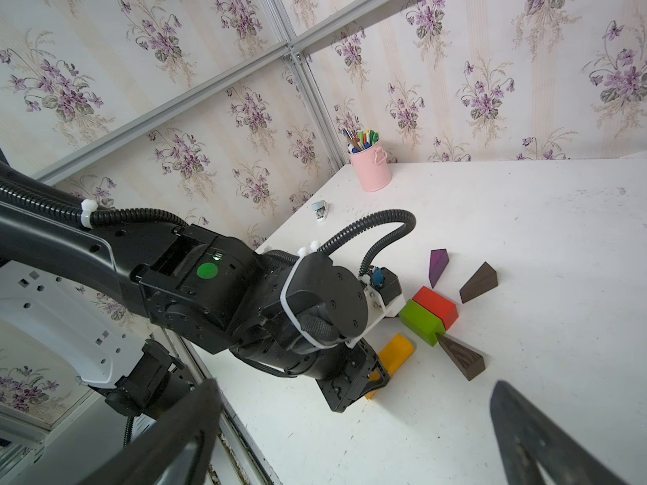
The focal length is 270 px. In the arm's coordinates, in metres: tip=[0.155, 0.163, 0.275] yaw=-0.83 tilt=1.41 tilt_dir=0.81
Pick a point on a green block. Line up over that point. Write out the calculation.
Green block: at (417, 319)
Spot straight below the gripper: below the image
Gap right in the image ≈ 0.001 m
Gap up in the image ≈ 0.208 m
Image right, in the arm's axes = (cos(yaw), sin(yaw)) = (cos(-0.83), sin(-0.83)) = (0.675, -0.738)
Image up, in the arm's axes = (-sin(yaw), cos(yaw)) = (0.738, 0.675)
Move = gap right * image right + gap up * image up = 0.001 * (0.675, -0.738) + 0.208 * (0.738, 0.675) = (0.154, 0.140) m
New position = tip + move = (0.155, 0.163) + (0.154, 0.140) = (0.309, 0.303) m
Distance to move = sqrt(0.154^2 + 0.140^2) = 0.208 m
Already lined up (within 0.02 m)? 0.208 >= 0.02, so no
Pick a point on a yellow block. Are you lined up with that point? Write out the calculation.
Yellow block: at (398, 349)
Spot straight below the gripper: below the image
Gap right in the image ≈ -0.036 m
Gap up in the image ≈ 0.180 m
Image right, in the arm's axes = (cos(yaw), sin(yaw)) = (cos(-0.83), sin(-0.83)) = (0.675, -0.738)
Image up, in the arm's axes = (-sin(yaw), cos(yaw)) = (0.738, 0.675)
Move = gap right * image right + gap up * image up = -0.036 * (0.675, -0.738) + 0.180 * (0.738, 0.675) = (0.109, 0.148) m
New position = tip + move = (0.155, 0.163) + (0.109, 0.148) = (0.264, 0.311) m
Distance to move = sqrt(0.109^2 + 0.148^2) = 0.184 m
Lined up (within 0.02 m)? 0.184 >= 0.02, so no
